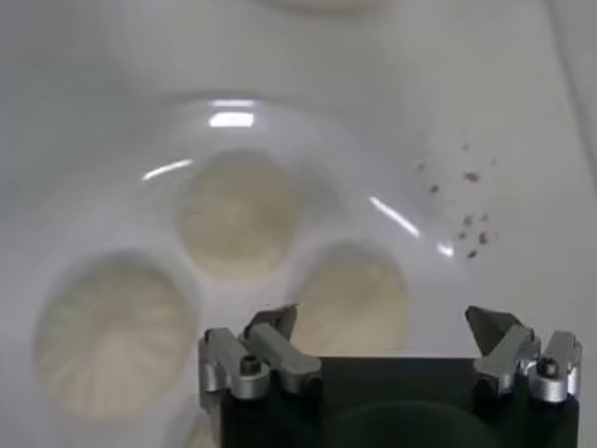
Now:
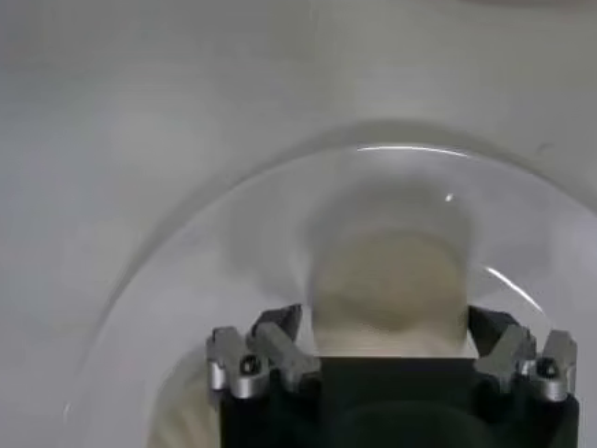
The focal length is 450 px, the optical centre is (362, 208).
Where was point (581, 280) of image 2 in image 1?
[368, 192]
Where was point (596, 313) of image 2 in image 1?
[379, 214]
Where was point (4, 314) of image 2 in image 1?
out of view
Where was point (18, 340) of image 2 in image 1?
out of view
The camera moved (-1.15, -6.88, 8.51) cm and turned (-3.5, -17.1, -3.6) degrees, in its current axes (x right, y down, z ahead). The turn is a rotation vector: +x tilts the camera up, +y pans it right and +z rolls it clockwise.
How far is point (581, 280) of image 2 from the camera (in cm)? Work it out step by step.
Match in image 1: (368, 192)
Lens distortion: small
Corrected for the turn = (368, 192) rotated by (3.5, 17.1, 3.6) degrees = (509, 168)
Disparity in y = 168 − 280 = -112 px
Pixels from centre = 168 − 208 = -40 px
Depth = (focal length × move down − pixels from centre × move ahead) ÷ disparity = (450 × (-6.88) − (-40) × 8.51) ÷ (-112) = (-3096 − (-340.4)) ÷ (-112) = -2755.6 ÷ (-112) = 24.6 cm
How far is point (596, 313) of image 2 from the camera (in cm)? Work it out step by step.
Match in image 1: (379, 214)
Lens distortion: small
Corrected for the turn = (379, 214) rotated by (3.5, 17.1, 3.6) degrees = (520, 191)
Disparity in y = 191 − 313 = -122 px
Pixels from centre = 191 − 208 = -17 px
Depth = (focal length × move down − pixels from centre × move ahead) ÷ disparity = (450 × (-6.88) − (-17) × 8.51) ÷ (-122) = (-3096 − (-144.67)) ÷ (-122) = -2951.33 ÷ (-122) = 24.2 cm
